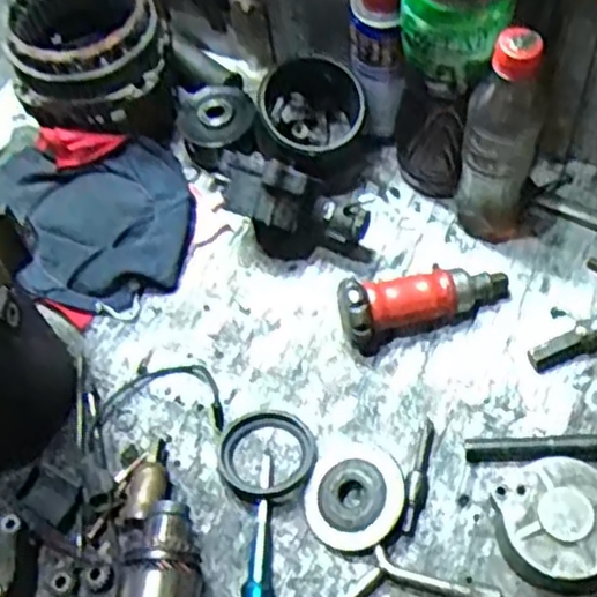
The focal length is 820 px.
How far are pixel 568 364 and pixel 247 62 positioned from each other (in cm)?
42.1

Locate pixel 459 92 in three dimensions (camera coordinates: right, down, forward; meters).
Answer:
(0.118, -0.151, 0.599)

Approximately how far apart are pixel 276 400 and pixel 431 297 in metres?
0.14

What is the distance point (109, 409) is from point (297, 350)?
5.84 inches

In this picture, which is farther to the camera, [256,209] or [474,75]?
[256,209]

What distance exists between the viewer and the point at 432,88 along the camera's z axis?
61.3 centimetres

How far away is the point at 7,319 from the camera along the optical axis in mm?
447

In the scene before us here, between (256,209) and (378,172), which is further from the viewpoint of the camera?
(378,172)

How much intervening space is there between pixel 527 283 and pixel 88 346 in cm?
35.5

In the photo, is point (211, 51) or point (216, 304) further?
point (211, 51)

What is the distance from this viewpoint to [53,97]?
2.190ft

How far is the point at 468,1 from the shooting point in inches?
20.95

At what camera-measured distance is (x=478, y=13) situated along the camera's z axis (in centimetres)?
53.4

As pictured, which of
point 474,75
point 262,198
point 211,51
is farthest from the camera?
point 211,51

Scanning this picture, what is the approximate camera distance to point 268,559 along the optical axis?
0.56m

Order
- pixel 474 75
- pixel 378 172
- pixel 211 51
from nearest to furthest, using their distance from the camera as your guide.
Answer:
1. pixel 474 75
2. pixel 378 172
3. pixel 211 51

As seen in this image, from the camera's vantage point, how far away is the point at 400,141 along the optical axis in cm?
69.5

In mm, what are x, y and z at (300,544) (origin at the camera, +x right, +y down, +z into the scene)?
(2, 170, 563)

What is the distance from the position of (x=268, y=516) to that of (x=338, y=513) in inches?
1.95

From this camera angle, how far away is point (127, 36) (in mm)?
675

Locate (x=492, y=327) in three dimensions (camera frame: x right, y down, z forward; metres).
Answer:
(0.154, 0.023, 0.641)

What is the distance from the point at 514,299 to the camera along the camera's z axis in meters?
0.65

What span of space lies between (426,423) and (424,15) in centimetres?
28.6
